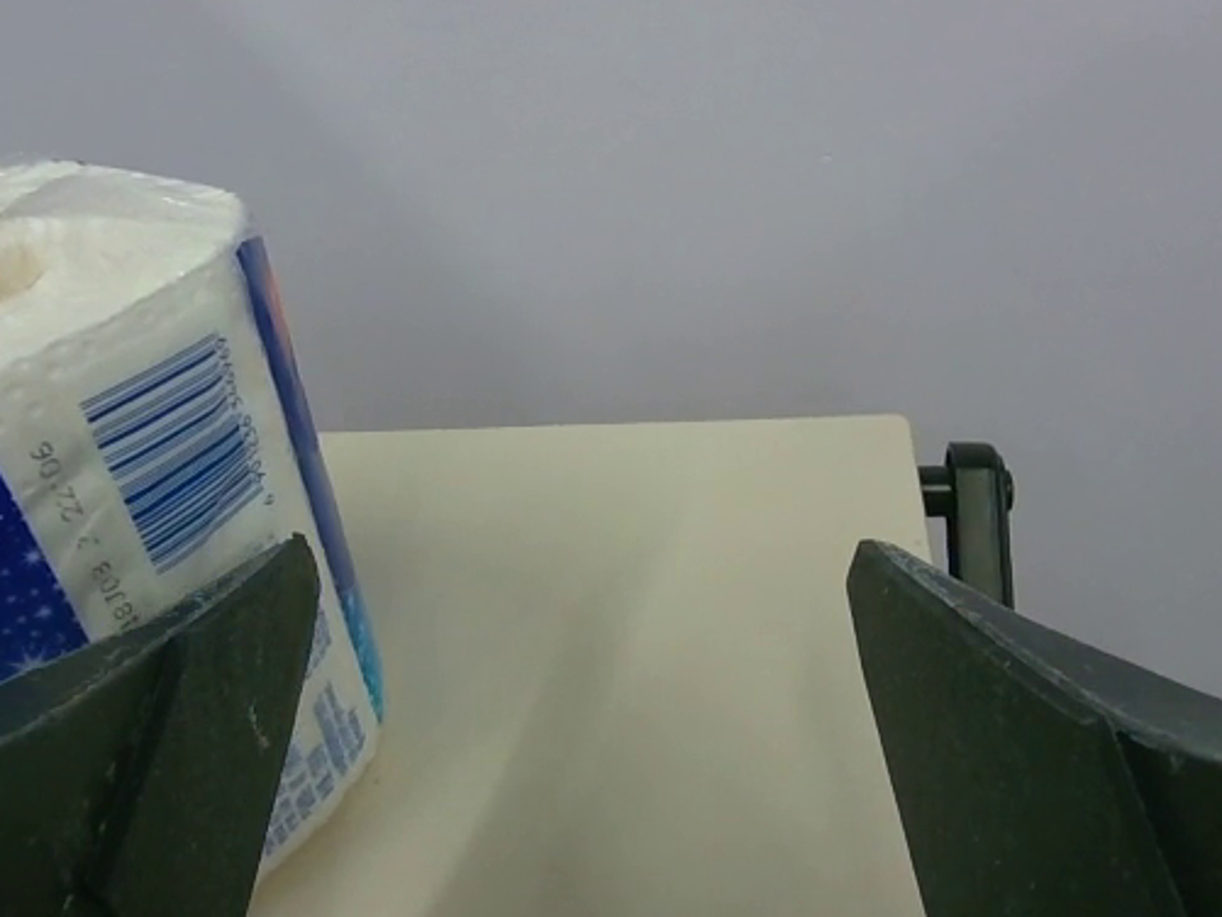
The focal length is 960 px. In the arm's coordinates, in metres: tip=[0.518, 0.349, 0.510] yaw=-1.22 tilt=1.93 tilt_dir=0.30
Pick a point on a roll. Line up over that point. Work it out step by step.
Roll: pixel (64, 418)
Spot straight below the gripper: (621, 807)
Offset right in the picture ≈ -0.059 m
Offset up in the picture ≈ -0.016 m (measured parallel to the ground, though from here the point appears above the landing spot)
Picture right, in the arm's axes = (cos(yaw), sin(yaw)) = (cos(-1.22), sin(-1.22)) = (0.344, -0.939)
Picture up, in the arm's axes = (-sin(yaw), cos(yaw)) = (0.939, 0.344)
Move = offset right × picture right + offset up × picture up = -0.059 × (0.344, -0.939) + (-0.016) × (0.939, 0.344) = (-0.035, 0.050) m
Target = tip + move = (0.518, 0.349) + (-0.035, 0.050) = (0.483, 0.399) m
Length of the move = √((-0.035)² + 0.050²) = 0.061 m
Lined up already (within 0.02 m)? 0.061 ≥ 0.02, so no
